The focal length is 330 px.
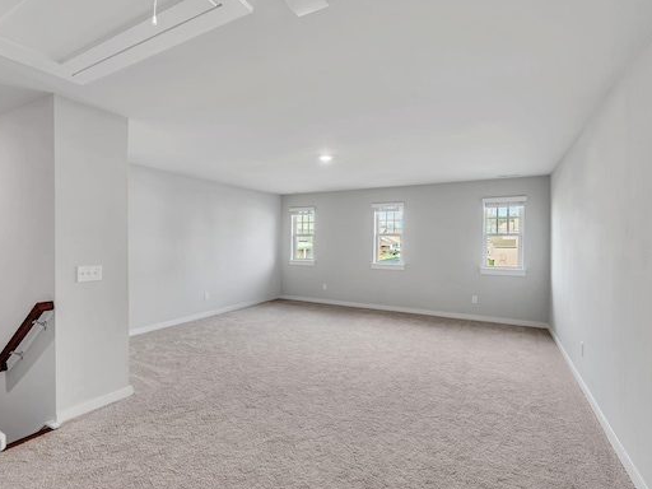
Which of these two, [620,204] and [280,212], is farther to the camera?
[280,212]

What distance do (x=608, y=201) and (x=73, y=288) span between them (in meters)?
4.01

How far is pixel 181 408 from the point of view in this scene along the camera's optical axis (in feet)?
8.91

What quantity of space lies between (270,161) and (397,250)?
3272mm

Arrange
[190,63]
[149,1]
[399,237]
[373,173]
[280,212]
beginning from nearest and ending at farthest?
[149,1], [190,63], [373,173], [399,237], [280,212]

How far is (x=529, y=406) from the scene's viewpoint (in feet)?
9.03

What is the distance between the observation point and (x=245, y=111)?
280 centimetres

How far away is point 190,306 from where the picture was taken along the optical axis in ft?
18.6

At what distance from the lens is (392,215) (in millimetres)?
6660

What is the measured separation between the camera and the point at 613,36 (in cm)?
174

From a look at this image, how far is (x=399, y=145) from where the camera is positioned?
375cm

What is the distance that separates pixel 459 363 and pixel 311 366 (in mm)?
1660

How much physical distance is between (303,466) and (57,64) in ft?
9.21

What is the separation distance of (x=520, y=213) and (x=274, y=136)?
4.34m

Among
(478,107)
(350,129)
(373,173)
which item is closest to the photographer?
(478,107)

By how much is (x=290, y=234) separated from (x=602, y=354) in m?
6.09

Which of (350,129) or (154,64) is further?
(350,129)

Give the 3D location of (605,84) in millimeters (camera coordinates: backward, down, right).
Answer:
(-2260, -1083, 1896)

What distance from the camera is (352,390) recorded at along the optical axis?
3.07 meters

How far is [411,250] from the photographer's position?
6392 mm

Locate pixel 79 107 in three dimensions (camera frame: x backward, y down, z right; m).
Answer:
(-2.64, -1.07, -1.93)

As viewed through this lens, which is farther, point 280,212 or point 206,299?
point 280,212

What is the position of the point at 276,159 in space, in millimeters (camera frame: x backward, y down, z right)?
(-4446, -1121, -645)
